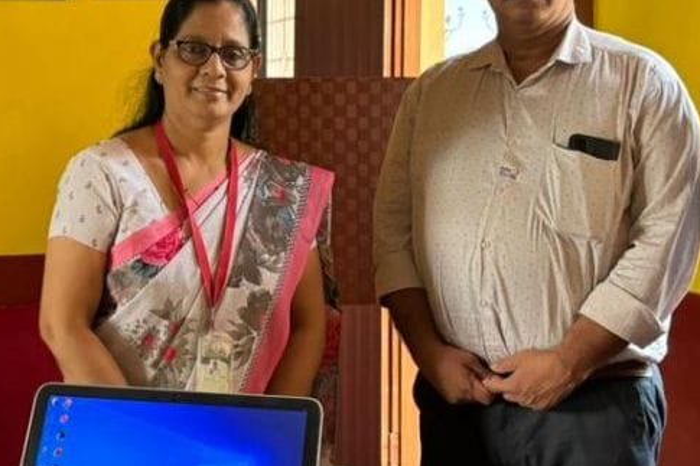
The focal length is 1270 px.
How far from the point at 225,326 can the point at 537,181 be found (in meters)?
0.54

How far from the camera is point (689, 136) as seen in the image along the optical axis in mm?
2009

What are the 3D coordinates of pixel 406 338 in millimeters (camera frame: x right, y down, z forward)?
(91, 175, 2126)

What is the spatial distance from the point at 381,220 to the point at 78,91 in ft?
2.70

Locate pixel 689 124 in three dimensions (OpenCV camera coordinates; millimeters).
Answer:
(514, -165, 2014)

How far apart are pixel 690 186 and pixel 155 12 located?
122 cm

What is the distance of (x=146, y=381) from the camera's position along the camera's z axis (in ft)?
5.91

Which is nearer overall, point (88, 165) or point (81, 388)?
point (81, 388)

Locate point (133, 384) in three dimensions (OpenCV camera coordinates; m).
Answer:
(-0.31, 0.22, 1.80)

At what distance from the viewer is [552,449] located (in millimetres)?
1947

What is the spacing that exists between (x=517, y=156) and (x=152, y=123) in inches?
22.3

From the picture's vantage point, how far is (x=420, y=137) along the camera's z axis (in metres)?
2.14

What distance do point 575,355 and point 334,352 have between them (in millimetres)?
781

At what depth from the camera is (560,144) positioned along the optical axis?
199 centimetres

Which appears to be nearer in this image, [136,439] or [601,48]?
[136,439]

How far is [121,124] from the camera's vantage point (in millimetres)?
2655

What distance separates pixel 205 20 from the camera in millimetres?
1782

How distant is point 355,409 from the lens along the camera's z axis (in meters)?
3.61

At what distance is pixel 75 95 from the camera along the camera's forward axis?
104 inches

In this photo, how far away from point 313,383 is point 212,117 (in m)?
0.43
